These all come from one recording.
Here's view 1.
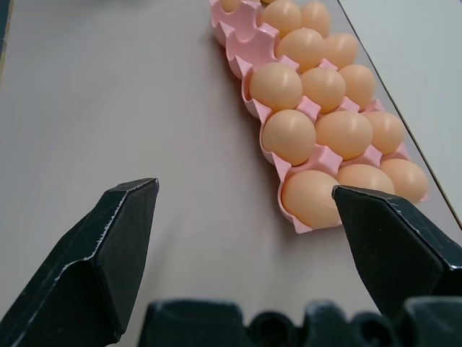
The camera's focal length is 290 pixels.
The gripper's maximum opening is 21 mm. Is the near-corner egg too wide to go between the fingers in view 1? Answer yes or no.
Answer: Yes.
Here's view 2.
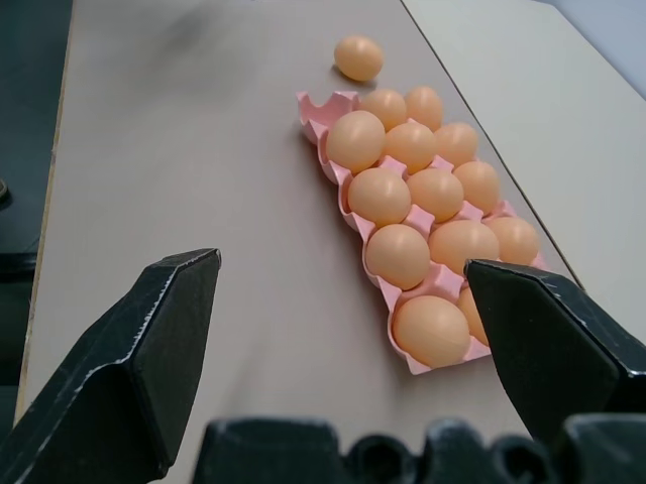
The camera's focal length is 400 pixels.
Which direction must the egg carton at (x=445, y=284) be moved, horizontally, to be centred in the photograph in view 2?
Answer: Left.
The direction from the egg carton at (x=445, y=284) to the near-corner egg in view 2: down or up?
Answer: Up.
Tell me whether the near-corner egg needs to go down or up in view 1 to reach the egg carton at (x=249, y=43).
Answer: Up.
